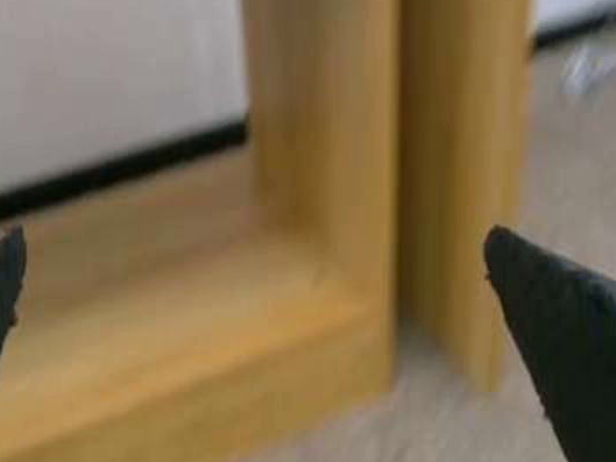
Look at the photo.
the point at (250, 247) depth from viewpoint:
27.6 in
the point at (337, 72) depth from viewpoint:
22.8 in
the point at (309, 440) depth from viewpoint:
23.6 in
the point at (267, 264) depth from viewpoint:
26.4 in
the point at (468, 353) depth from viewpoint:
25.3 in
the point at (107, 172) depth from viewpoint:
41.7 in
